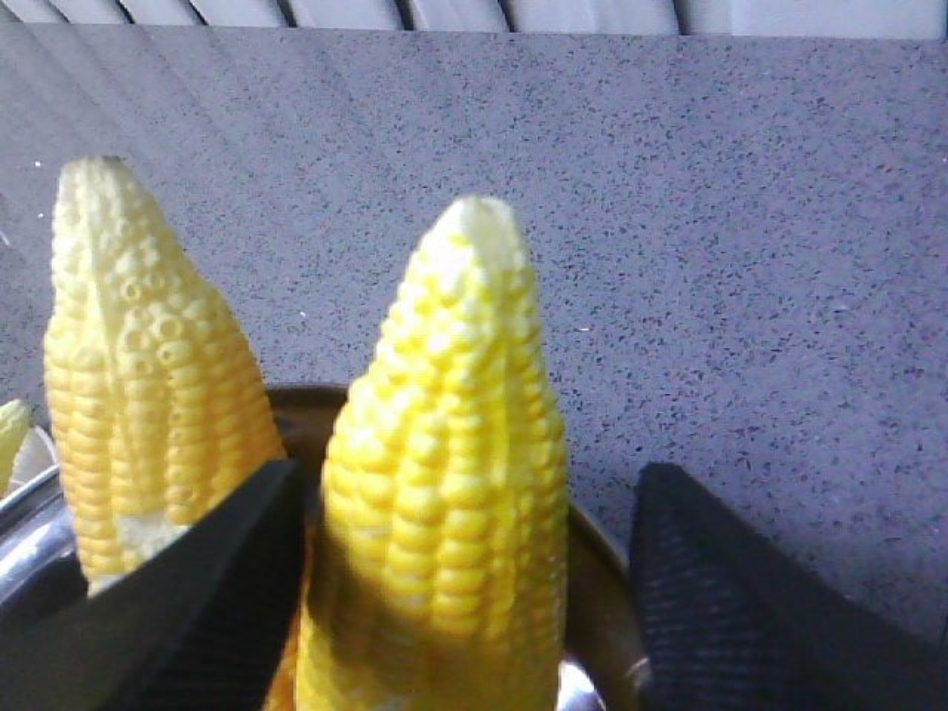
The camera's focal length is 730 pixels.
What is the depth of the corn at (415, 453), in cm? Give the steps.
Real span ≈ 3.6 cm
Edges: (328, 452), (565, 456)
Span in the image = √((565 − 328)² + (456 − 452)²) = 237 px
Distance = focal length × real span / span in the image = 730 × 3.6 / 237 = 11.1 cm
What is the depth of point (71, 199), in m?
0.144
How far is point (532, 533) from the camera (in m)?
0.109
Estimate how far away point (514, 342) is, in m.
0.102
